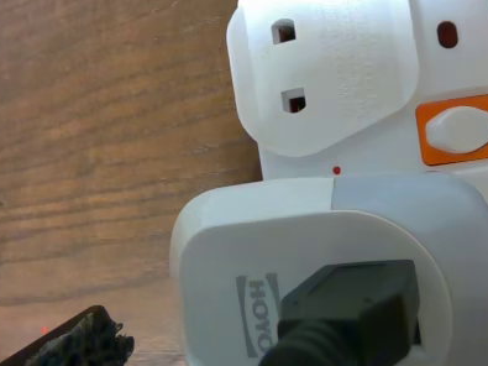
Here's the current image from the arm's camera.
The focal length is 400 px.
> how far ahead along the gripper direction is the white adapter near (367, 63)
Looks like 30 millimetres.
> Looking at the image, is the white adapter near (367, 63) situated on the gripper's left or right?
Right, that's it.
